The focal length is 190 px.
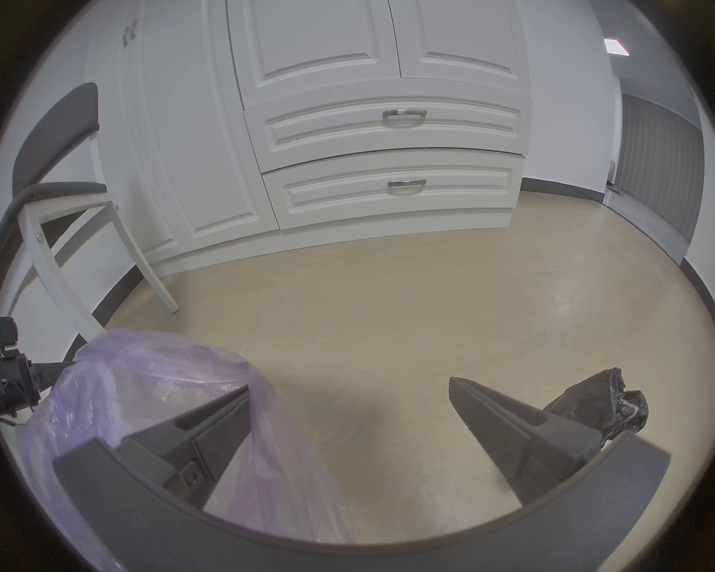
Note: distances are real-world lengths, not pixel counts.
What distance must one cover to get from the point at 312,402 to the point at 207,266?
0.716m

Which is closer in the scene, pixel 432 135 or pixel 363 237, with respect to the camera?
pixel 432 135

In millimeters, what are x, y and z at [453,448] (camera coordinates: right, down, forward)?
(122, 205, 183)

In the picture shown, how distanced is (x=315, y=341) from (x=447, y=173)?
54.8cm

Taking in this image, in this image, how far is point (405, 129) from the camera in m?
0.390

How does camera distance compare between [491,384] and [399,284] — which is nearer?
[491,384]

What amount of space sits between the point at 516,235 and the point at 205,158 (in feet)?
3.347

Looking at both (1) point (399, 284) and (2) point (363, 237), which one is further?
(2) point (363, 237)

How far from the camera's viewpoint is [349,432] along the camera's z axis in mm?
222

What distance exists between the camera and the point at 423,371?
0.900ft

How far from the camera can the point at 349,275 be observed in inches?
19.10

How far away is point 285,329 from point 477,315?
0.384 m

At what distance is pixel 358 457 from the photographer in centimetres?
19.5

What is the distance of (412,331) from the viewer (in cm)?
33.2

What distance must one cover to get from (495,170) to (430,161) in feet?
0.703

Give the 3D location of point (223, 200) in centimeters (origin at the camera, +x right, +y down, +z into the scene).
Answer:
(-41.5, -26.5, 49.5)

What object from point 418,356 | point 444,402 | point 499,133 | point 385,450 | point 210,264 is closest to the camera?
point 385,450

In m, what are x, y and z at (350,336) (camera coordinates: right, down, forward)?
(-0.013, 0.091, 0.345)

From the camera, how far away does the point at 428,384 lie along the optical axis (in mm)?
257

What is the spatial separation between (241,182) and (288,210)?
164 millimetres

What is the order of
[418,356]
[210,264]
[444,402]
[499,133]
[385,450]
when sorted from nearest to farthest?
1. [385,450]
2. [444,402]
3. [418,356]
4. [499,133]
5. [210,264]

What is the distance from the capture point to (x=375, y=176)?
1.568ft

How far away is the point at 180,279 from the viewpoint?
0.623 metres
